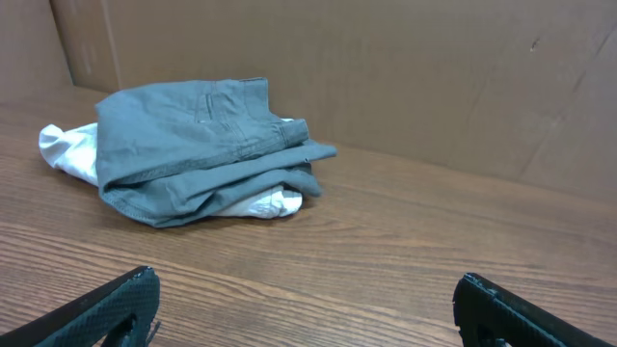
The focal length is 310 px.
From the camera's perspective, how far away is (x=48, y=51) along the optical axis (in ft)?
1.922

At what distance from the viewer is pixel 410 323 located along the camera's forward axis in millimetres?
290

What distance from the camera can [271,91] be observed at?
1.931 feet

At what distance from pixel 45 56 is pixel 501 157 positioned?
88.5 cm

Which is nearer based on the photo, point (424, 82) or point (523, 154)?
point (424, 82)

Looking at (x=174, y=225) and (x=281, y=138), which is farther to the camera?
(x=281, y=138)

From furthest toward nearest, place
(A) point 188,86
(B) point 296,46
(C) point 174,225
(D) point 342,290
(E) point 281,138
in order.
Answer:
(B) point 296,46
(A) point 188,86
(E) point 281,138
(C) point 174,225
(D) point 342,290

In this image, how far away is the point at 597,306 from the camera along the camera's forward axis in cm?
35.4

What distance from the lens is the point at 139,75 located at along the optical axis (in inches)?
24.02

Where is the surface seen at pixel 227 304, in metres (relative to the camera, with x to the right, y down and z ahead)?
(-0.073, 0.114, 0.274)

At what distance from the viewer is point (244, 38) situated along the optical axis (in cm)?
54.5

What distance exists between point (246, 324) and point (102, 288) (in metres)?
0.210

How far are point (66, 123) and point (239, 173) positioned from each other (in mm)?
366

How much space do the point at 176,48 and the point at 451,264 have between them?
57.1cm

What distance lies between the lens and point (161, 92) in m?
0.468

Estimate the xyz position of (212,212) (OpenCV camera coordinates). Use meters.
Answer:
(-0.104, 0.040, 0.336)

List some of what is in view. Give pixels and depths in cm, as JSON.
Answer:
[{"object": "plain cardboard wall", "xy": [434, 77], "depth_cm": 53.4}]

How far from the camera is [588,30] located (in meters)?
0.471
